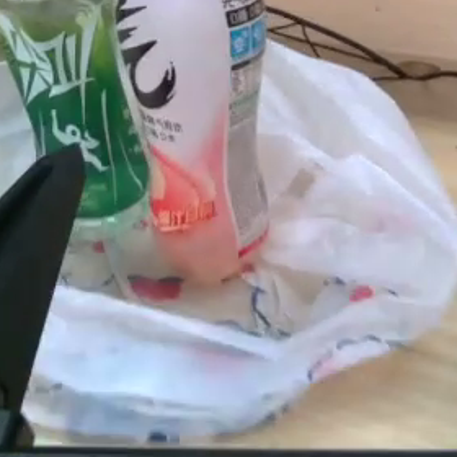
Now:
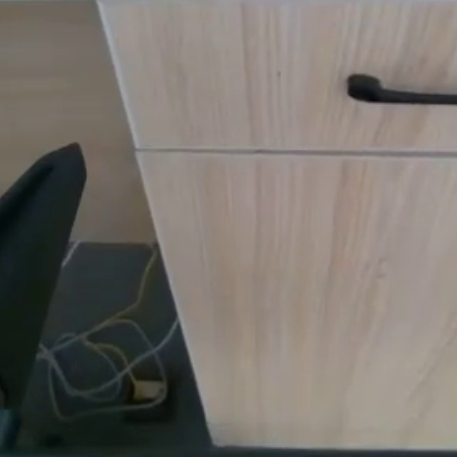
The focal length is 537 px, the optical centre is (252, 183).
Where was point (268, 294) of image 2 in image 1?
out of view
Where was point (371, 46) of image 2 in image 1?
out of view
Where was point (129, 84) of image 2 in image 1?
out of view
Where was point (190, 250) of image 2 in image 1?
out of view
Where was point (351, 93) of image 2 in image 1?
out of view
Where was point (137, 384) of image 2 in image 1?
out of view
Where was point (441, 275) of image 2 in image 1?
out of view
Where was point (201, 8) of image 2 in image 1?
out of view
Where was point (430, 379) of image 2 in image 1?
out of view
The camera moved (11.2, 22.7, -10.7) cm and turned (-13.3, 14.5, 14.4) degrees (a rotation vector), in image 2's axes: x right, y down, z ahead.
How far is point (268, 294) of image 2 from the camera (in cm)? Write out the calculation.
In image 1: out of view, so can't triangulate
Estimated depth ≈ 56.9 cm
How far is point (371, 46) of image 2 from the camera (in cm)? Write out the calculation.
In image 1: out of view, so can't triangulate
Estimated depth ≈ 35.1 cm
